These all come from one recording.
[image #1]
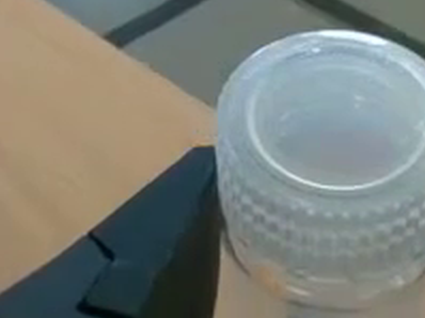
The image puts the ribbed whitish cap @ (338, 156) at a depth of 7.6 cm.
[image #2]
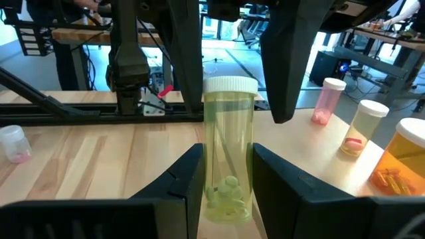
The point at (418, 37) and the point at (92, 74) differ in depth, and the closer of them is the point at (92, 74).
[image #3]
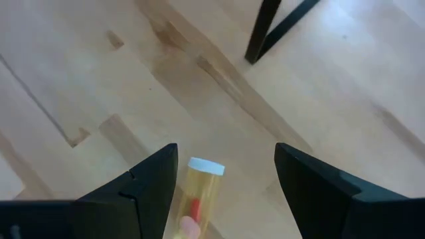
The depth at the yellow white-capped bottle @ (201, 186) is 16.6 cm.
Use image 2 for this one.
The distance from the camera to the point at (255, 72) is 334.6 cm.
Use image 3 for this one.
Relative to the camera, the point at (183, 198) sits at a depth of 16.4 cm.
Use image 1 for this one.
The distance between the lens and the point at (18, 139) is 20.0 cm.
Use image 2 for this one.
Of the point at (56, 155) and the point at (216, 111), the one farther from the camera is the point at (56, 155).
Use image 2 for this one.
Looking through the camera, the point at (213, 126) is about 9.4 cm away.
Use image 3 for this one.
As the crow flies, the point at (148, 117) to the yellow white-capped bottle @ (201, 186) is 7.0 cm.
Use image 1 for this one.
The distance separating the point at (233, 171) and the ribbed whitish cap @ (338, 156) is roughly 1.2 cm.
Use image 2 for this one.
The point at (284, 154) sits 23.5 cm from the camera.
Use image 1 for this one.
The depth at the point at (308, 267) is 7.8 cm.
